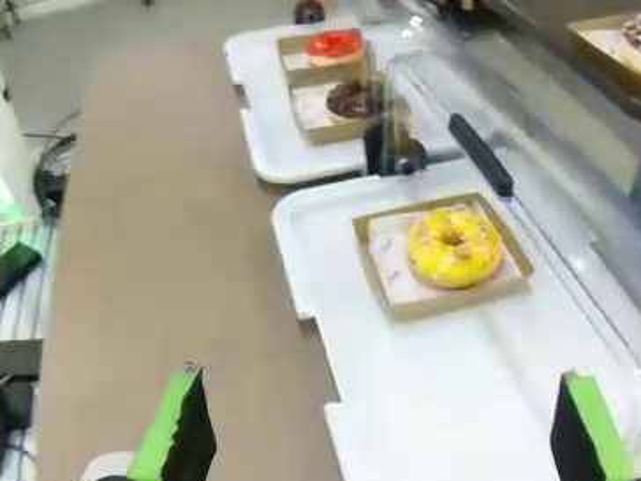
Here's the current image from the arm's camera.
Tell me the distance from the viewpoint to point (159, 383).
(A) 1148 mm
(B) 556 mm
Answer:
B
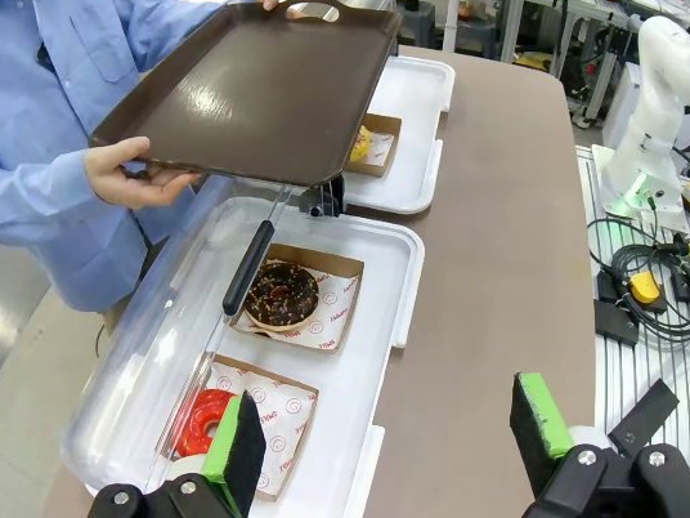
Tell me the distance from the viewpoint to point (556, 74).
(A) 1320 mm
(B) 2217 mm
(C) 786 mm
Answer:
B
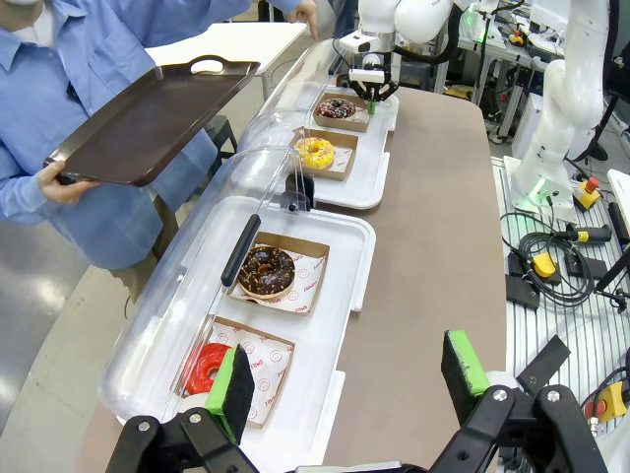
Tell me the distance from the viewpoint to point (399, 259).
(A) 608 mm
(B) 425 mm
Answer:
A
